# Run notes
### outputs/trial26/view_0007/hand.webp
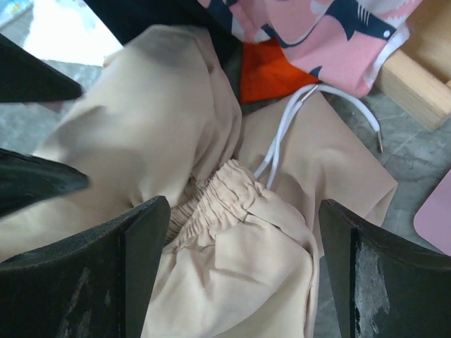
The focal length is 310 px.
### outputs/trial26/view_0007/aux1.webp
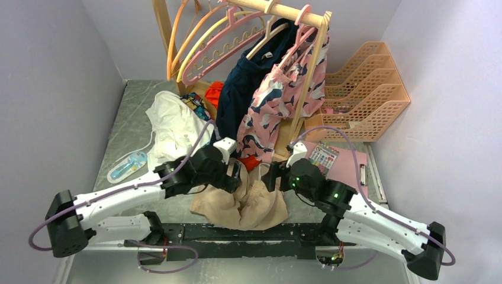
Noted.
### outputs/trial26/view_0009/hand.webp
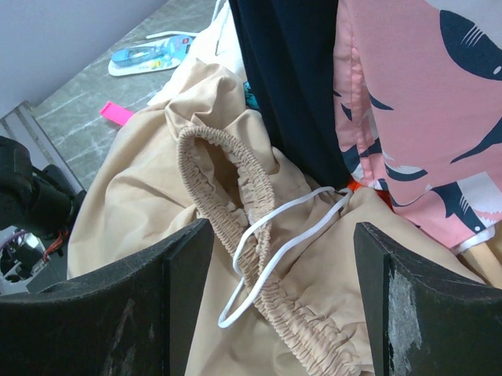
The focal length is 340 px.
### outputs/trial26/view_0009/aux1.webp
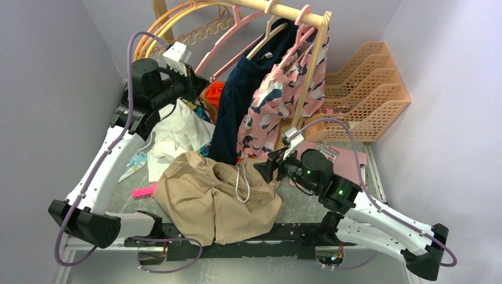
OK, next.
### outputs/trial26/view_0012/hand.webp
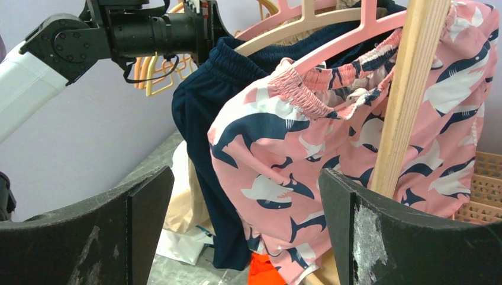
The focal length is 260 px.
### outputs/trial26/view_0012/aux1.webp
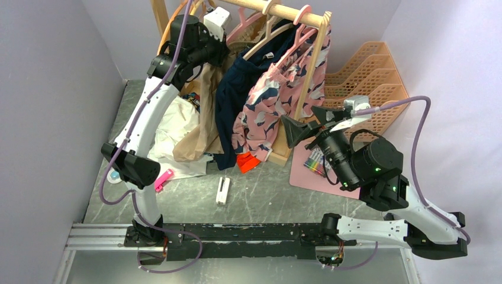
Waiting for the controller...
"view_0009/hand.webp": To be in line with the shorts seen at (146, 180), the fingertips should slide 7.2 inches to the left.
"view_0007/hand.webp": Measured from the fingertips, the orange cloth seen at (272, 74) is 6.9 inches away.
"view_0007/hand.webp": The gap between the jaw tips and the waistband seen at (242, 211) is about 2.6 inches.
